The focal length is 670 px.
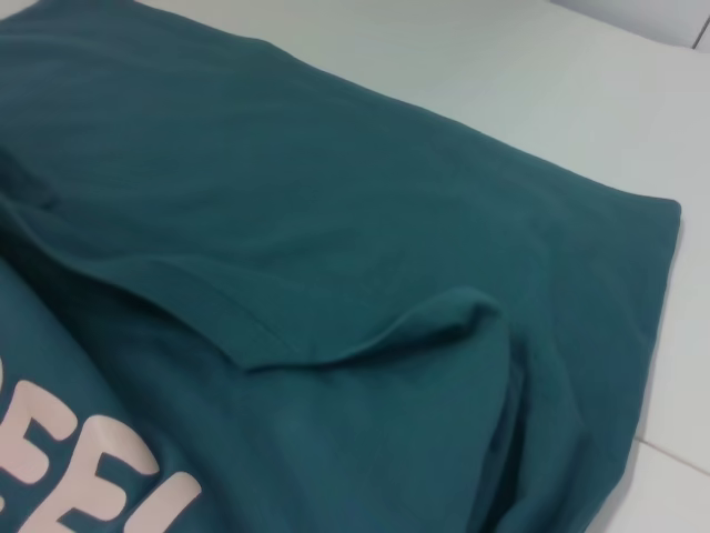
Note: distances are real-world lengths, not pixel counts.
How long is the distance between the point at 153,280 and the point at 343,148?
192mm

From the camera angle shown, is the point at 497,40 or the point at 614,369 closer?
the point at 614,369

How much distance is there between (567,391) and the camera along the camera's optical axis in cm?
35.6

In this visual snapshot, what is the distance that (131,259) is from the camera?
363 millimetres

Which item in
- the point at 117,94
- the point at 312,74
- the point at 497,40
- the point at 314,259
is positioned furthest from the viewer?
the point at 497,40

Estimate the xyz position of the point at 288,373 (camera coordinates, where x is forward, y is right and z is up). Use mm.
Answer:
(333, -36, -52)

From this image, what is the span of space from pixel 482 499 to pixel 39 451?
0.19 meters

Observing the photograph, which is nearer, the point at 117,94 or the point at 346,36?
the point at 117,94

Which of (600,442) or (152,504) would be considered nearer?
(152,504)

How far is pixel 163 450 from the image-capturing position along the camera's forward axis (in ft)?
0.92

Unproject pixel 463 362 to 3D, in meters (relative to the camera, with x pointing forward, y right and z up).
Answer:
(0.358, 0.054, -0.050)

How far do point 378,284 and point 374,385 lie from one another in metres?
0.07

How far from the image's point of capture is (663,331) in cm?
41.6

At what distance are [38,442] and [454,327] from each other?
0.668ft

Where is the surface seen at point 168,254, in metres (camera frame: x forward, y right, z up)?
(0.380, -0.109, 0.008)

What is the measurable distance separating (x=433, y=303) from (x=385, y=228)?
85mm

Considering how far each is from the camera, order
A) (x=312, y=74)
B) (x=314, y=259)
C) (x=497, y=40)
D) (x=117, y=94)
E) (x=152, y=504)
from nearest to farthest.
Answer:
(x=152, y=504), (x=314, y=259), (x=117, y=94), (x=312, y=74), (x=497, y=40)

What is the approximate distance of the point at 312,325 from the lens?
35.9 centimetres

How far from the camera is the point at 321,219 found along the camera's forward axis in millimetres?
429

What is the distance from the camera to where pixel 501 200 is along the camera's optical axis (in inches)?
18.92

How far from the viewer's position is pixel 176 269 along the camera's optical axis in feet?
1.21

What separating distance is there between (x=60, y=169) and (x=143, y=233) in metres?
0.08

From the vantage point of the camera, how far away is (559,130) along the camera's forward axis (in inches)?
22.87
